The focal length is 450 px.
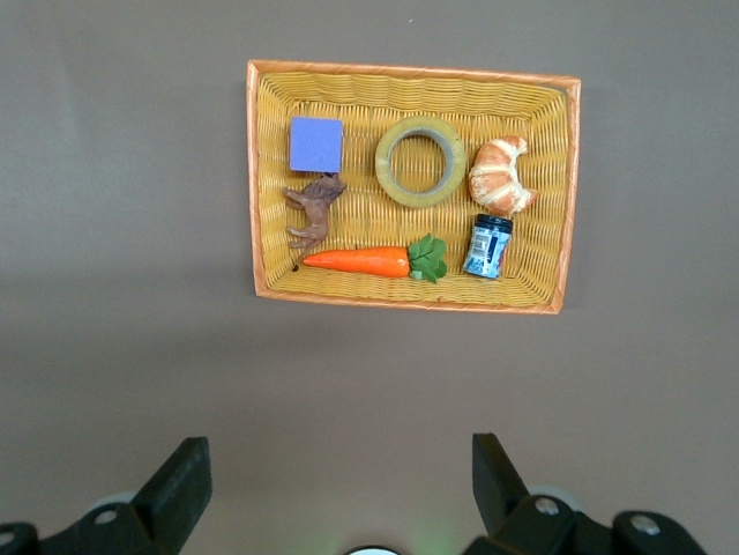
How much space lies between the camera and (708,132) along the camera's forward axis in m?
0.588

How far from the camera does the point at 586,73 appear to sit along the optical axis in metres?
0.577

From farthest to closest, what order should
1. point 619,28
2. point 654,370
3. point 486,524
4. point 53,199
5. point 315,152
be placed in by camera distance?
1. point 654,370
2. point 53,199
3. point 619,28
4. point 315,152
5. point 486,524

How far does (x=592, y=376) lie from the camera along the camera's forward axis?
0.649m

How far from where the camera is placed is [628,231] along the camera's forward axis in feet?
2.010

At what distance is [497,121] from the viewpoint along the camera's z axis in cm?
58.2

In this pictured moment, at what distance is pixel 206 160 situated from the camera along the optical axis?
1.963 ft

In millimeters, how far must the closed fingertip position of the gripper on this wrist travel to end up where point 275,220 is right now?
447

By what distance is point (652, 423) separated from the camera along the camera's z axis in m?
0.661

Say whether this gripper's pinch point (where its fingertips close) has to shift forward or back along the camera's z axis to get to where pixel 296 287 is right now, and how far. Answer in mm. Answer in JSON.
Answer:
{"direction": "forward", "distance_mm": 411}

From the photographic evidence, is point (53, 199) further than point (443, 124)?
Yes

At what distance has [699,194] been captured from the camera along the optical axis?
0.602 m

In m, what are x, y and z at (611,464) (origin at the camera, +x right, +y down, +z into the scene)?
(0.364, 0.281, 0.673)

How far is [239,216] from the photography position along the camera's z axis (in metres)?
0.611

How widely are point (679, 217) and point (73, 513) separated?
99.7 cm

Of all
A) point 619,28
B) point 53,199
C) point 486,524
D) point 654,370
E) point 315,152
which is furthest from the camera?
point 654,370

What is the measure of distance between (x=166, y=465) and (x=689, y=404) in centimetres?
76.0

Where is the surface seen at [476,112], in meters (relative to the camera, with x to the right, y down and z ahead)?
(0.135, -0.215, 0.576)

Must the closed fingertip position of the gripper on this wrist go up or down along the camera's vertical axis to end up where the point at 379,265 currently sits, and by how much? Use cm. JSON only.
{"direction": "up", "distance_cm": 7.8}

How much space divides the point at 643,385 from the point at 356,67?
1.948 ft

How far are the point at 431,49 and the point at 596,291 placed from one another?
400 millimetres

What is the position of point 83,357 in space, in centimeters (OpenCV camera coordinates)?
(-42.1, 11.4, 64.6)

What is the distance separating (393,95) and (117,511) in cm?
53.5

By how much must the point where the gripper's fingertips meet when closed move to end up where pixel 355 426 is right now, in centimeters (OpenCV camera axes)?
(-1.4, 15.7, 49.7)

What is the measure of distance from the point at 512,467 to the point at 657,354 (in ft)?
2.104

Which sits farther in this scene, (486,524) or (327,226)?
(327,226)

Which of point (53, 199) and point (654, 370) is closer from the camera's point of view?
point (53, 199)
